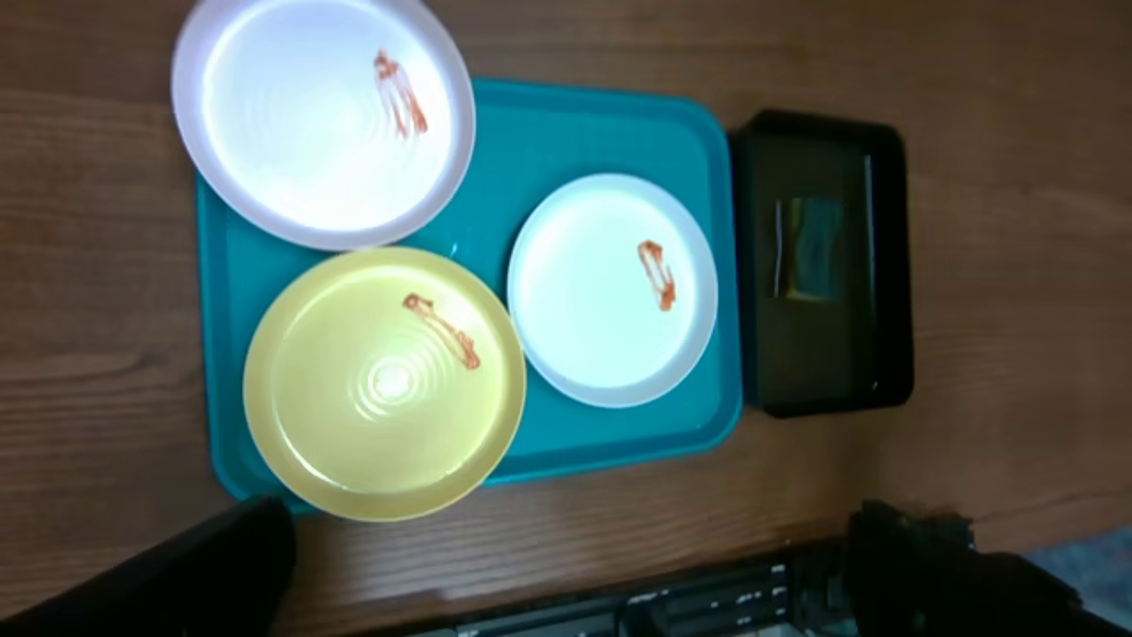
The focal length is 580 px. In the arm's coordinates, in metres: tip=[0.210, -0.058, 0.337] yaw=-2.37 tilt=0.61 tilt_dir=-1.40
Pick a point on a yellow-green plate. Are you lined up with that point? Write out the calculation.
Yellow-green plate: pixel (386, 368)
Spot straight below the gripper: (388, 380)
Gap right in the picture ≈ -0.002 m
Gap up in the picture ≈ 0.008 m
Picture right, in the arm's axes = (cos(yaw), sin(yaw)) = (cos(-2.37), sin(-2.37)) = (-0.717, -0.697)
Picture up, in the arm's axes = (-sin(yaw), cos(yaw)) = (0.697, -0.717)
Move = gap right × picture right + gap up × picture up = -0.002 × (-0.717, -0.697) + 0.008 × (0.697, -0.717) = (0.007, -0.004) m
Target = tip + move = (0.210, -0.058) + (0.007, -0.004) = (0.217, -0.062) m
Distance to move = √(0.007² + (-0.004)²) = 0.008 m
Lined up (within 0.02 m)? 0.008 < 0.02, so yes
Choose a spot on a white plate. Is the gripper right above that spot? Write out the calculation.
White plate: pixel (614, 347)
Spot straight below the gripper: (388, 380)
Gap right in the picture ≈ 0.181 m
Gap up in the picture ≈ 0.026 m
Picture right, in the arm's axes = (cos(yaw), sin(yaw)) = (cos(-2.37), sin(-2.37)) = (-0.717, -0.697)
Picture up, in the arm's axes = (-sin(yaw), cos(yaw)) = (0.697, -0.717)
Move = gap right × picture right + gap up × picture up = 0.181 × (-0.717, -0.697) + 0.026 × (0.697, -0.717) = (-0.112, -0.145) m
Target = tip + move = (0.210, -0.058) + (-0.112, -0.145) = (0.098, -0.203) m
Distance to move = √((-0.112)² + (-0.145)²) = 0.183 m
Lined up (within 0.02 m)? 0.183 ≥ 0.02, so no
